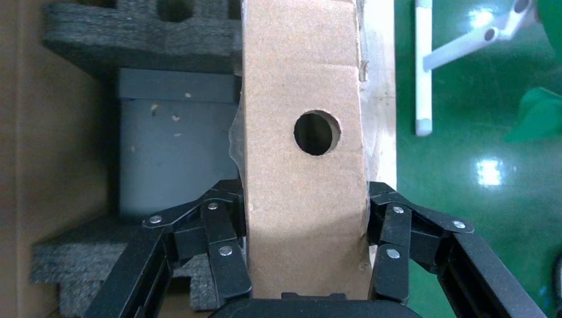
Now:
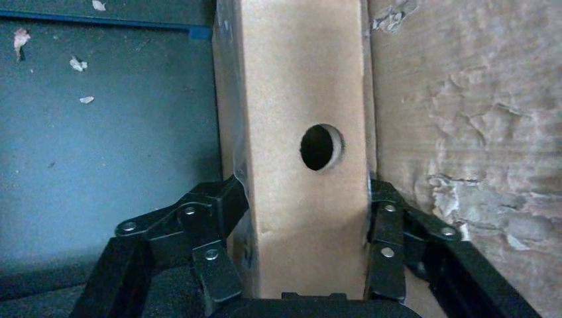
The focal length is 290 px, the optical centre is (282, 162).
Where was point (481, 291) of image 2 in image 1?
on the gripper
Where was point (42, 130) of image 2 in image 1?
[156, 147]
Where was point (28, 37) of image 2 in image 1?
[157, 105]
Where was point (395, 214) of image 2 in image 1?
on the gripper
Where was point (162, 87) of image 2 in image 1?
[212, 131]
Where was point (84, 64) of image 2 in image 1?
[178, 118]
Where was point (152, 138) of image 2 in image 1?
[204, 156]
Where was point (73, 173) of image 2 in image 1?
[166, 169]
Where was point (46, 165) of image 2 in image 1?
[156, 164]
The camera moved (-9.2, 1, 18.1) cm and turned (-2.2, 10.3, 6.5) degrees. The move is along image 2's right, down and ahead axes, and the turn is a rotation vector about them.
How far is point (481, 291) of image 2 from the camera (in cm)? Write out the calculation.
Match in image 1: it moves with the camera, so can't triangulate
Estimated depth ≈ 8.2 cm
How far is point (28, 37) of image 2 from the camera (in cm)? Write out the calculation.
Match in image 1: (157, 105)
Lens distortion: small
Corrected for the turn = (157, 105) rotated by (2.2, -10.3, -6.5) degrees = (81, 106)
Disparity in y = 106 − 37 = 69 px
Pixels from centre = 106 − 162 = -56 px
Depth = (focal length × move down − pixels from centre × move ahead) ÷ disparity = (290 × 1 − (-56) × 18.1) ÷ 69 = (290 − (-1013.6)) ÷ 69 = 1303.6 ÷ 69 = 18.9 cm
